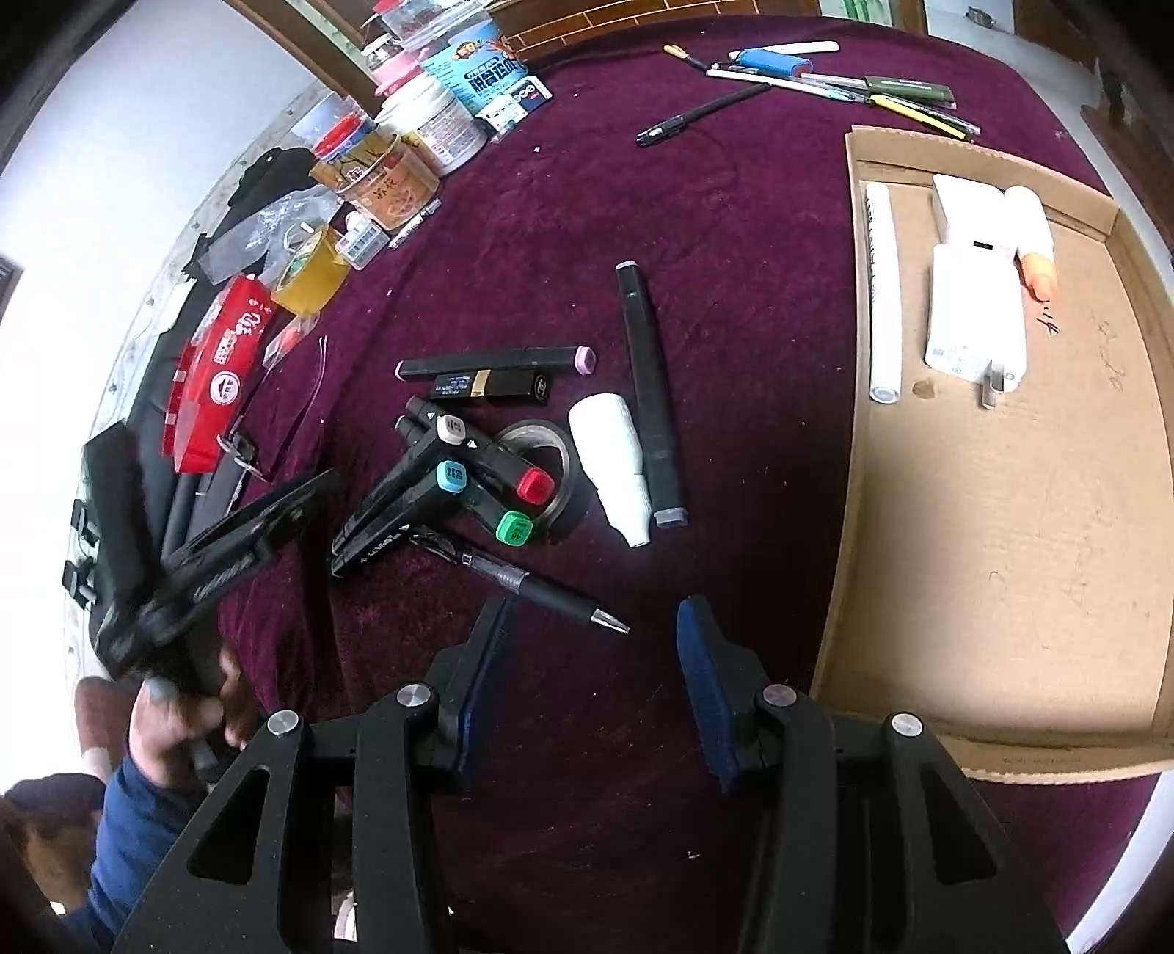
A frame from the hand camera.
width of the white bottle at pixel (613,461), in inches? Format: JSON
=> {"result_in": 0.9}
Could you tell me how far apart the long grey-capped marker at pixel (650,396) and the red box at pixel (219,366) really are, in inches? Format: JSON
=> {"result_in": 37.5}
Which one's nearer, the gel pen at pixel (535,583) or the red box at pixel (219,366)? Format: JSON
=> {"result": "gel pen"}
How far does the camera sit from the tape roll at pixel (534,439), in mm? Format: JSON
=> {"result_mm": 209}
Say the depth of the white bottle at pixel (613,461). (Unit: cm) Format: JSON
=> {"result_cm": 18.5}
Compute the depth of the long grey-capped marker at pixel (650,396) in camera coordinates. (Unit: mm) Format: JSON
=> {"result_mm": 194}
